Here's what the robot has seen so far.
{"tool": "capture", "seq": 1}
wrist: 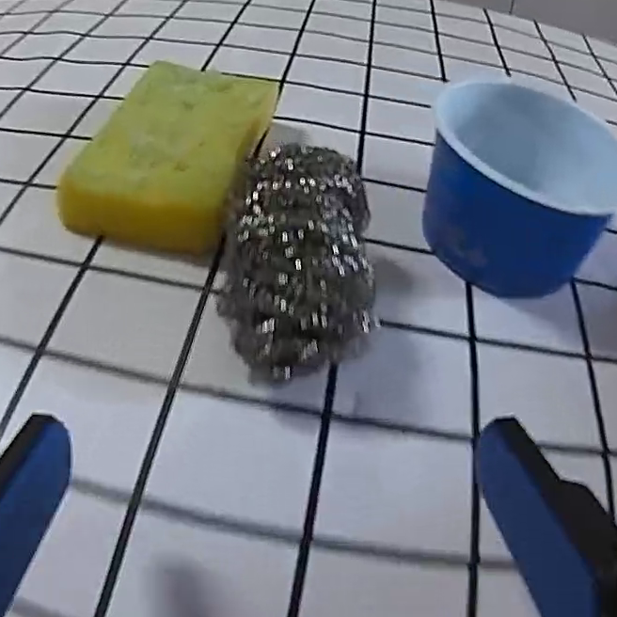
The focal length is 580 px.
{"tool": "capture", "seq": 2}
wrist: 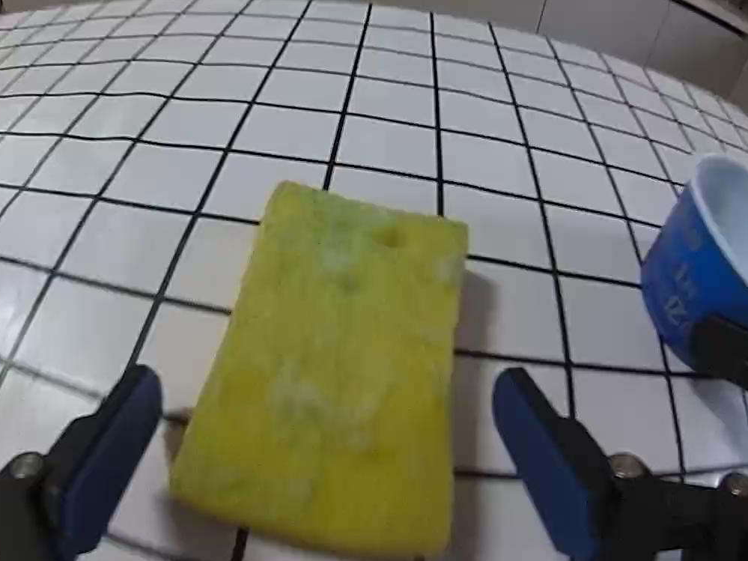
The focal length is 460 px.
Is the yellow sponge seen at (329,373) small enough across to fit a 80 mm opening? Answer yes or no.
Yes.
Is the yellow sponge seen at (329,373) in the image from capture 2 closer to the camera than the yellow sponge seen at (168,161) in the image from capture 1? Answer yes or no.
Yes.
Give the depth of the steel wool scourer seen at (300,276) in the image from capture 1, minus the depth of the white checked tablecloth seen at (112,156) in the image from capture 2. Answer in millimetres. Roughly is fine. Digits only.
-41
